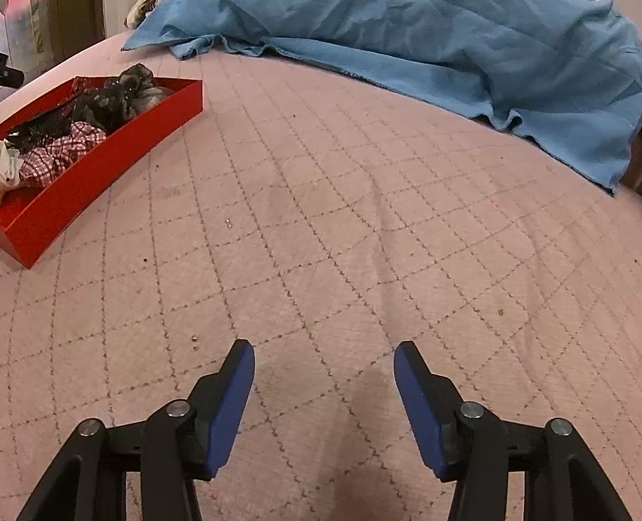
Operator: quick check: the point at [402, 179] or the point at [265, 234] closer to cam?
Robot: the point at [265, 234]
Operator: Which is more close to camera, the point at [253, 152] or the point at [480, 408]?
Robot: the point at [480, 408]
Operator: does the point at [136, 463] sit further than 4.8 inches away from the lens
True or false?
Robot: false
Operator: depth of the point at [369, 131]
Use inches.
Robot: approximately 11.8 inches
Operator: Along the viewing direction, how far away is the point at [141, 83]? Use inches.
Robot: approximately 9.5 inches
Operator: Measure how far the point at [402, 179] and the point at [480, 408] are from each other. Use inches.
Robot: approximately 8.2 inches
